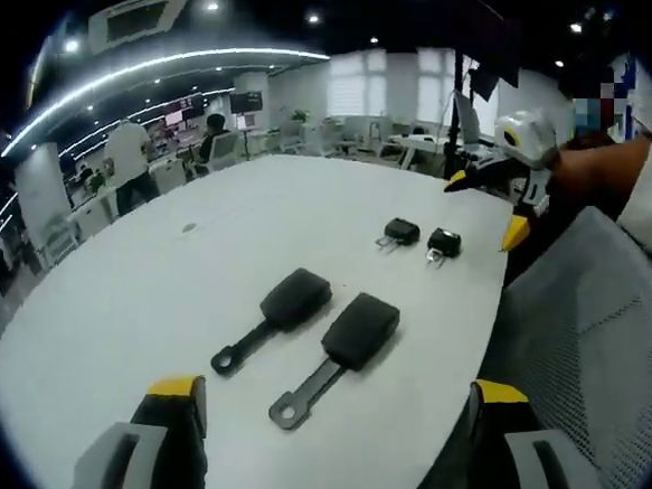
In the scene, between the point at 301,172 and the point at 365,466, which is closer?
the point at 365,466

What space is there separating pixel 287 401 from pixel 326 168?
2.140 ft

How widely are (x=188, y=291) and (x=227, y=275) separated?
0.214ft

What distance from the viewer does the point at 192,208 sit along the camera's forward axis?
1.866 feet

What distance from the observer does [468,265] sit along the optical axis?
0.293 meters

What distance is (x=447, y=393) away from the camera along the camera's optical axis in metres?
0.158

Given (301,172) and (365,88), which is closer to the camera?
(301,172)

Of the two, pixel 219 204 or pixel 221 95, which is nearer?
pixel 219 204

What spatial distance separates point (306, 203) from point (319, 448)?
44.2 cm

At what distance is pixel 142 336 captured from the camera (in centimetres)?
22.7

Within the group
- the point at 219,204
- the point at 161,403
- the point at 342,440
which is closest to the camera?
the point at 161,403

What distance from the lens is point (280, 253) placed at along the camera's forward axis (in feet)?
1.161

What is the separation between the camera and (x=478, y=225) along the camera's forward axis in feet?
1.241

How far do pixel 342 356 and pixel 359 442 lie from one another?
79 mm

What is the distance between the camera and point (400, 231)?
13.80 inches

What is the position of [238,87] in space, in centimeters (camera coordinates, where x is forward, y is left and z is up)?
(417.0, 193.2, 350.1)

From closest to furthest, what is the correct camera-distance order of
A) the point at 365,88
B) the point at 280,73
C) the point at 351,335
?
the point at 351,335, the point at 365,88, the point at 280,73

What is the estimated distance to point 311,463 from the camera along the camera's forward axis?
0.121 metres

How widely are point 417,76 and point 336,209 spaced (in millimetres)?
3585

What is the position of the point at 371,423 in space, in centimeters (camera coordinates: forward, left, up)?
(14.8, -3.6, -14.2)

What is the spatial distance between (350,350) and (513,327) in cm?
20.7

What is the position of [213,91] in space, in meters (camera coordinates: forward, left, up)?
(4.332, 2.688, 3.709)

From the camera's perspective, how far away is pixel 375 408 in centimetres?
15.9
